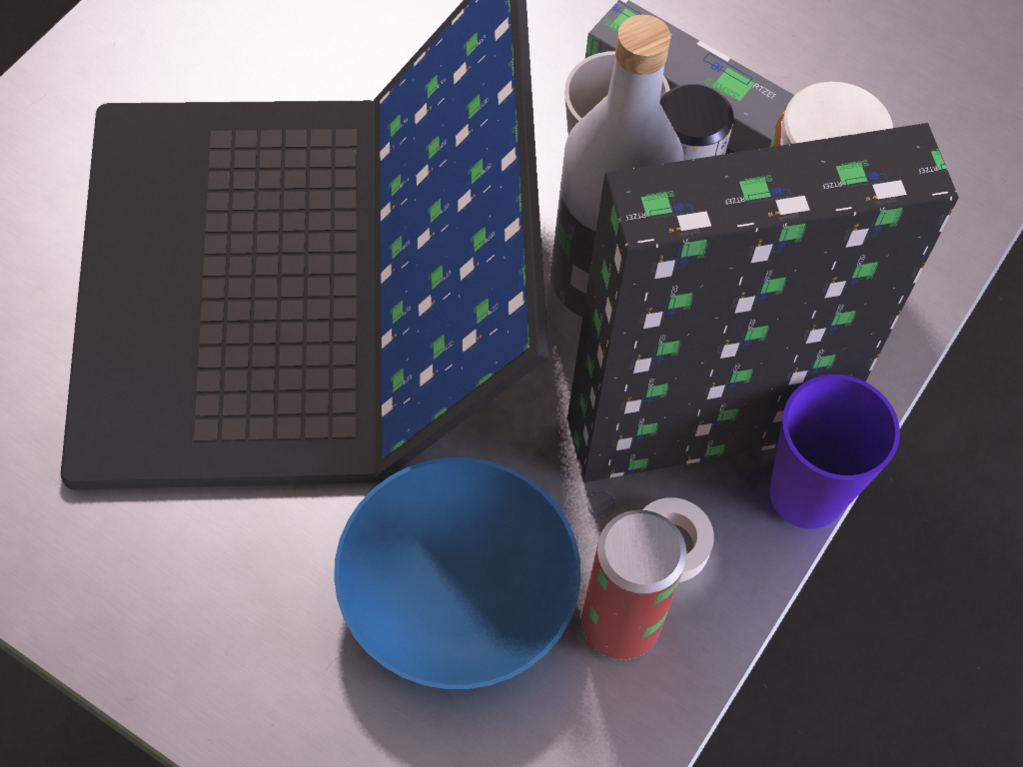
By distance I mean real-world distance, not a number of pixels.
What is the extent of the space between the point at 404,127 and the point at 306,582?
0.347 meters

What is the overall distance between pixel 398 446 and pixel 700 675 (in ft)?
0.824

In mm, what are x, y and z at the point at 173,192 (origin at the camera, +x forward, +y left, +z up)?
(1184, 253, 143)

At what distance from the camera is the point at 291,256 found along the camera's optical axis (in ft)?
3.808

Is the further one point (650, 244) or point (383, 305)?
point (383, 305)

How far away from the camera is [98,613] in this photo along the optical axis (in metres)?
1.042

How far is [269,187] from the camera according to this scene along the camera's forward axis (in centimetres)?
118.8

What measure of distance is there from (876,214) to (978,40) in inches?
20.30

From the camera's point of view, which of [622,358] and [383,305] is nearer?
[622,358]

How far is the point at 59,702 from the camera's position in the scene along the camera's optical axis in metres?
1.800

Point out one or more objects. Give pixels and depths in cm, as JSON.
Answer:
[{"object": "laptop", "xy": [309, 273], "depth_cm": 115.5}, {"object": "can", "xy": [632, 583], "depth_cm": 92.4}]

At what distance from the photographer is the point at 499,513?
3.512 ft

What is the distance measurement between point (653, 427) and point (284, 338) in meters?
0.277

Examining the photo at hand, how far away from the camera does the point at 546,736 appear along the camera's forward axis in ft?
3.330

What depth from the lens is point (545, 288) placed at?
3.843ft

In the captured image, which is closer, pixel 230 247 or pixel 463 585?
pixel 463 585

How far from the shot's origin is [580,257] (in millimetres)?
1052

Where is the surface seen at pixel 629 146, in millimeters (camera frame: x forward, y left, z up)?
(958, -72, 144)
